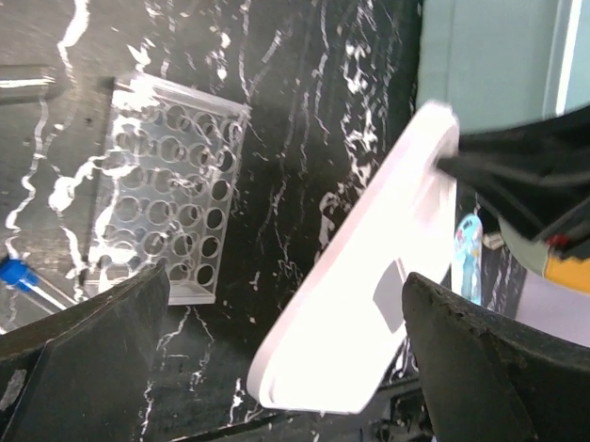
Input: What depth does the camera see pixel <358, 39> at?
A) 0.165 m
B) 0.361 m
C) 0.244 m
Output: B
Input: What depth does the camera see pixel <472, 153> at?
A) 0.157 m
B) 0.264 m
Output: B
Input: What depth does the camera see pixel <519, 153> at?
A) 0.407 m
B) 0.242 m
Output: B
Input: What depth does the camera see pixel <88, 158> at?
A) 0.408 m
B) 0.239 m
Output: B
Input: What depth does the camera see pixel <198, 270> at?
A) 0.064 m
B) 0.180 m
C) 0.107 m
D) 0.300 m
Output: D
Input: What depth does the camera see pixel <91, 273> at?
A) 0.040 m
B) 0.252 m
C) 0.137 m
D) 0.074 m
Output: B
